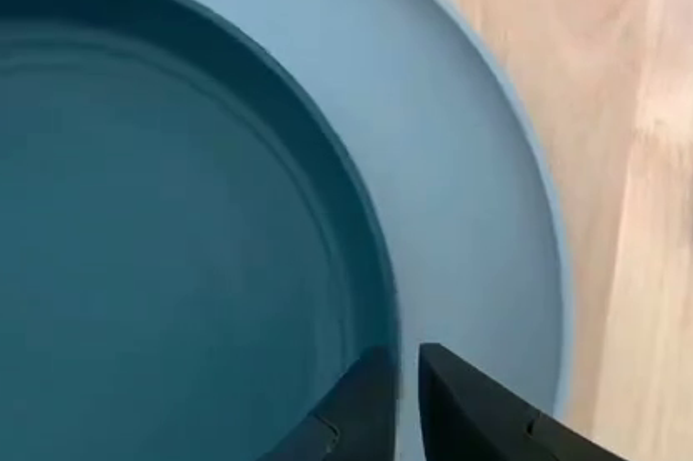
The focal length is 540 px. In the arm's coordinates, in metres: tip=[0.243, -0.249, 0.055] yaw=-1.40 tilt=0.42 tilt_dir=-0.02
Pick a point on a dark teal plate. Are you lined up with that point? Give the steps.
Dark teal plate: at (104, 295)
Going straight down, the gripper lands at: (370, 353)
Error right in the picture ≈ -0.080 m
Error up in the picture ≈ 0.018 m
Picture right, in the arm's axes = (cos(yaw), sin(yaw)) = (cos(-1.40), sin(-1.40)) = (0.170, -0.985)
Picture up, in the arm's axes = (-sin(yaw), cos(yaw)) = (0.985, 0.170)
Move = error right × picture right + error up × picture up = -0.080 × (0.170, -0.985) + 0.018 × (0.985, 0.170) = (0.004, 0.082) m
Target = tip + move = (0.243, -0.249) + (0.004, 0.082) = (0.247, -0.167) m
Distance to move = √(0.004² + 0.082²) = 0.082 m
Lined up (within 0.02 m)? 0.082 ≥ 0.02, so no
